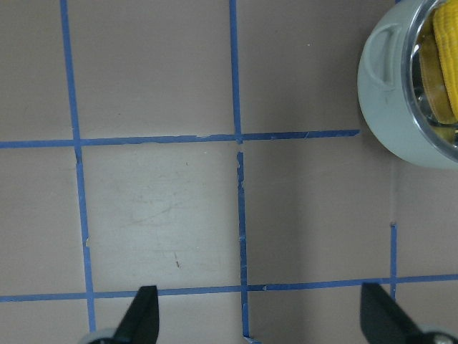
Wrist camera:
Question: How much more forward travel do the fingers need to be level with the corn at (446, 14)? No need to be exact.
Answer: Around 28cm forward.

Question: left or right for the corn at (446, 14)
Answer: Right, I think.

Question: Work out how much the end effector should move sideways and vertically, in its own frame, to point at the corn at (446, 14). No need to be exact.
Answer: The gripper should go 26cm right and 23cm up.

